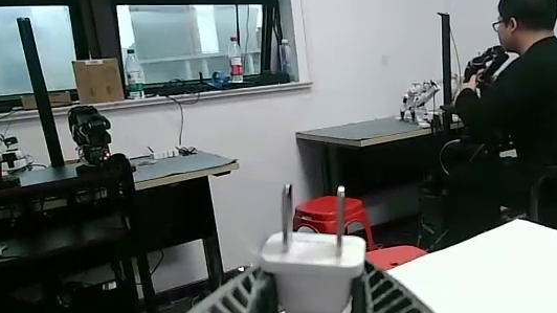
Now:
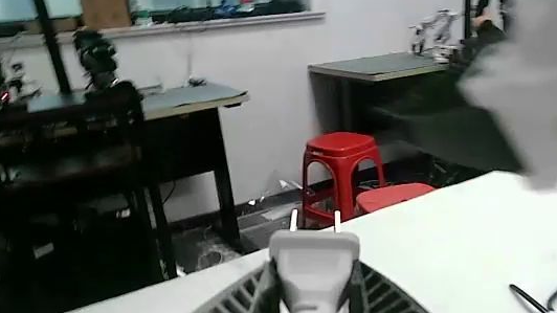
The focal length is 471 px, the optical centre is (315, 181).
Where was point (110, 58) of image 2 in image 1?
[103, 132]
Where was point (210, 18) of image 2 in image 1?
[202, 90]
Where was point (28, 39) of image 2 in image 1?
[23, 114]
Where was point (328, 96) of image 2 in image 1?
[316, 162]
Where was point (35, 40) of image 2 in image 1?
[29, 115]
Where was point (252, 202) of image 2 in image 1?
[242, 269]
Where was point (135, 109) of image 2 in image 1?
[127, 180]
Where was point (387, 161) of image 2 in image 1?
[376, 224]
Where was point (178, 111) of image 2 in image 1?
[168, 180]
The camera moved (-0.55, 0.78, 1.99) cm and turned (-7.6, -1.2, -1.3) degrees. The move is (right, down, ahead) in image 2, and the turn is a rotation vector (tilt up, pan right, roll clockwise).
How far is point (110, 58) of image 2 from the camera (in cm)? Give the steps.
Match in image 1: (103, 132)
Lens distortion: small
Without the rotation = (103, 132) rotated by (7.6, 1.2, 1.3) degrees = (112, 64)
Disparity in y = 64 - 58 = 6 px, too small to triangulate
Depth by eye ≈ 111.9 cm
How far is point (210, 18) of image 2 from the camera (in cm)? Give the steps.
Match in image 1: (202, 90)
Lens distortion: small
Without the rotation = (202, 90) rotated by (7.6, 1.2, 1.3) degrees = (211, 21)
Disparity in y = 21 - 18 = 3 px, too small to triangulate
Depth by eye ≈ 214.6 cm
